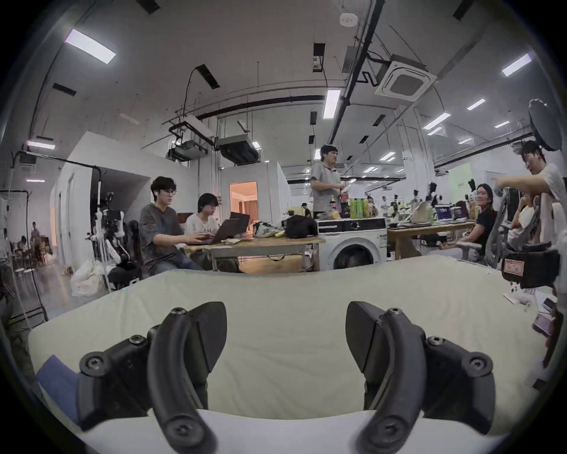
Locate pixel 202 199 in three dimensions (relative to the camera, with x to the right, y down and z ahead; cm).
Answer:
(-84.6, -29.4, 159.7)

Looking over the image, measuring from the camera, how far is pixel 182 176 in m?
5.085

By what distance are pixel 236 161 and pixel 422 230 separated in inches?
240.58

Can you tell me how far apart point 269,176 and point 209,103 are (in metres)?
3.438

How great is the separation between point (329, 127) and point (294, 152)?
7.104ft

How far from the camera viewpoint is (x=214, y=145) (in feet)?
16.664

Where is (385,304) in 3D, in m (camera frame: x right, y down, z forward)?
(0.347, 0.263, 0.466)

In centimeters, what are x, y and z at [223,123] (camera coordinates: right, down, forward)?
(-238.4, -408.6, 552.3)

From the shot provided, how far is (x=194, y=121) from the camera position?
3.118 metres

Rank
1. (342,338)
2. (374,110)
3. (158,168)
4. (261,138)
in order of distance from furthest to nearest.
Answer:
(261,138), (374,110), (158,168), (342,338)

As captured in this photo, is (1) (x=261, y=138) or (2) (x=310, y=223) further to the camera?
(1) (x=261, y=138)

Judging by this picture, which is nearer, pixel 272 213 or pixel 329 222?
pixel 329 222

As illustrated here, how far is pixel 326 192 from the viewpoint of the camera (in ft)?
5.784

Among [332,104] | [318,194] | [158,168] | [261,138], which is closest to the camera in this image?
[318,194]

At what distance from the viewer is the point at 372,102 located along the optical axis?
15.273 feet

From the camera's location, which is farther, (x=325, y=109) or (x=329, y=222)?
(x=325, y=109)

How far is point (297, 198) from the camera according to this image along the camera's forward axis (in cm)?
838.3

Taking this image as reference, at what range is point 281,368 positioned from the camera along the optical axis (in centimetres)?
27.2

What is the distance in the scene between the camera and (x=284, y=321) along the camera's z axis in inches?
18.11

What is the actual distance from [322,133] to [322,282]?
822.0cm

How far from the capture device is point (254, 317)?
48.6cm

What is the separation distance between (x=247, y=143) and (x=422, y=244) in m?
5.752

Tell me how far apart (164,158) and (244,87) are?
3.283m
